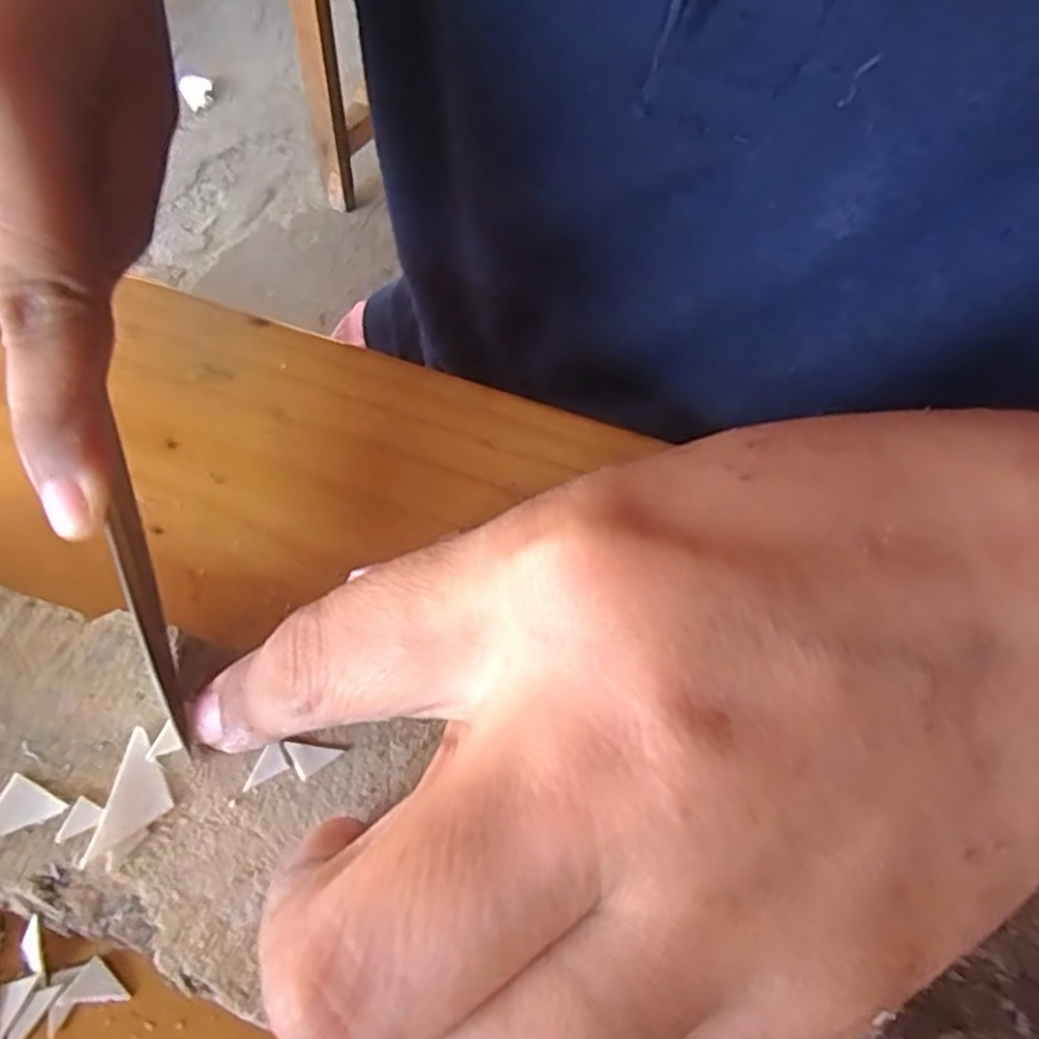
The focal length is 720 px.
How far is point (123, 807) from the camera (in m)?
0.128
